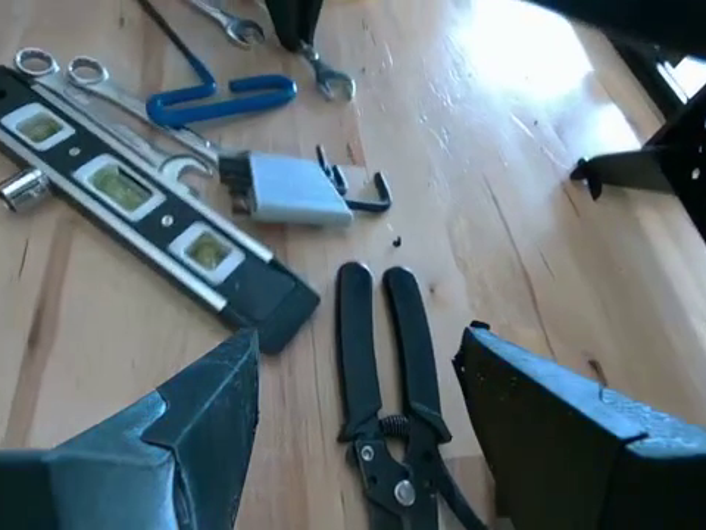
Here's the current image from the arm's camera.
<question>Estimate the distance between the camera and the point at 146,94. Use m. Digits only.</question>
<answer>0.287</answer>
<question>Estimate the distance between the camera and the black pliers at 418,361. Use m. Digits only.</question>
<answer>0.229</answer>
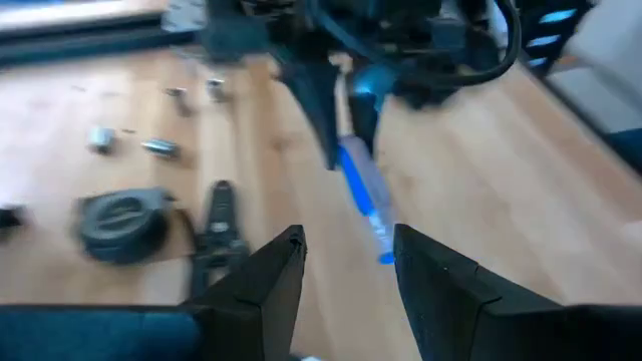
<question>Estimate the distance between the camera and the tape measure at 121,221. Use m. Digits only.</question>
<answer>0.243</answer>
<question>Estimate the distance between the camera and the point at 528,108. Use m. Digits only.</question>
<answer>0.365</answer>
